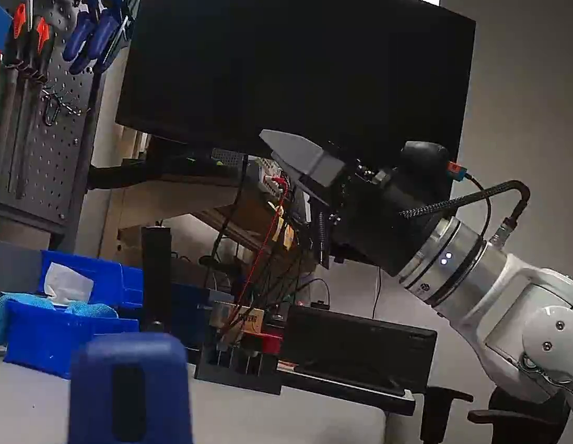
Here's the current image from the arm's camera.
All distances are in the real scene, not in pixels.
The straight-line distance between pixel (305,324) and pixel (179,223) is 0.72 meters.
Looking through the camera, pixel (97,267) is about 0.81 meters away.
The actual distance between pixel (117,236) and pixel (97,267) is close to 0.49 meters.
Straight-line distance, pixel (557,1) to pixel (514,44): 0.35 meters.
